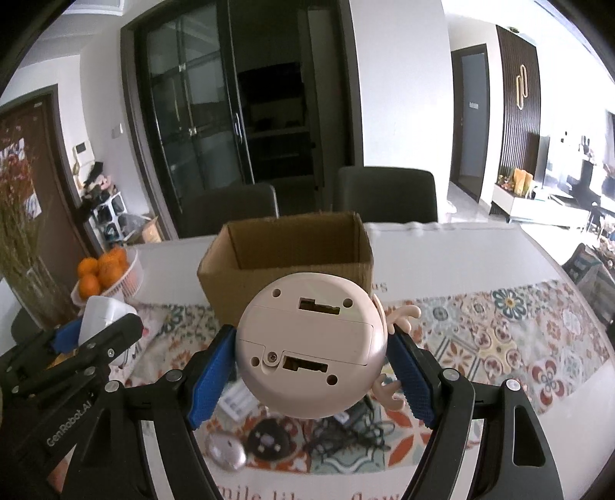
Which sits closer to the camera, pixel column 476, row 201 or pixel column 318, row 173, in this frame? Pixel column 318, row 173.
Can you tell me whether pixel column 214, row 172 or pixel column 153, row 377 is closer to the camera? Pixel column 153, row 377.
Between pixel column 470, row 104 and pixel column 138, row 273, which is nearer the lens? Pixel column 138, row 273.
From where this photo was taken, how far away is pixel column 286, row 110? About 7.1 ft.
How far is pixel column 138, row 273 located from pixel column 286, row 110? About 7.8 ft.
